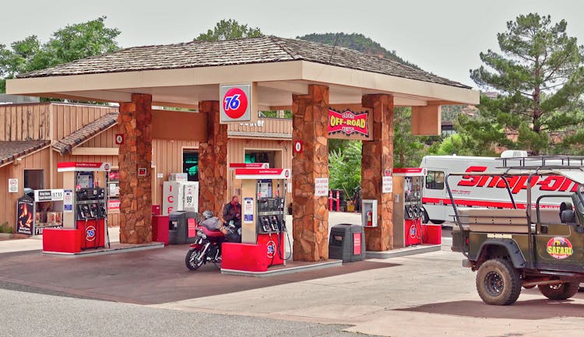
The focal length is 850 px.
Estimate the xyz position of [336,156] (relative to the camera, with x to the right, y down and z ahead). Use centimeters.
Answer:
(261, -73, 4975)

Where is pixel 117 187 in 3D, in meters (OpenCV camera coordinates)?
(-6.62, 0.74, 32.31)

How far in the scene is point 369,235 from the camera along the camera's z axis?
75.5ft

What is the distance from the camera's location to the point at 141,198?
79.4 feet

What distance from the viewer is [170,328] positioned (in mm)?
11516

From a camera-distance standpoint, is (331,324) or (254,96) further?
(254,96)

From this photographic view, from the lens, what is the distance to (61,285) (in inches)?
675

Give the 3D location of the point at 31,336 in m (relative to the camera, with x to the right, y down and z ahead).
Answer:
(-3.30, 2.13, 10.81)

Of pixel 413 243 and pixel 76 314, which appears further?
pixel 413 243

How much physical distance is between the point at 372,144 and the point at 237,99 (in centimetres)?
518

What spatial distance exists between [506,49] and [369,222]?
2610 cm

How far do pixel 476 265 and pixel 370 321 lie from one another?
9.97 ft

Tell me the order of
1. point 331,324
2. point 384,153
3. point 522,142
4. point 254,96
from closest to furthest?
point 331,324 < point 254,96 < point 384,153 < point 522,142

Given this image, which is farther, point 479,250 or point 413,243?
point 413,243

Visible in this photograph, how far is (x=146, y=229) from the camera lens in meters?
24.3

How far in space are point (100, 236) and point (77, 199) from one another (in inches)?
55.0

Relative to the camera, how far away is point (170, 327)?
458 inches

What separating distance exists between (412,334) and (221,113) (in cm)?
914

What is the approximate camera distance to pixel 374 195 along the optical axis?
22.8m

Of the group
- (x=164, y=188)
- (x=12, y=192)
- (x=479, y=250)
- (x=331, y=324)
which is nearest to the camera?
(x=331, y=324)

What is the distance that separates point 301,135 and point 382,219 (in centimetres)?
390

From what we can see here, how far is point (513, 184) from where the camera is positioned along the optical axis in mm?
31531

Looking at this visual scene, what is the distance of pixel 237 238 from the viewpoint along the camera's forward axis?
757 inches
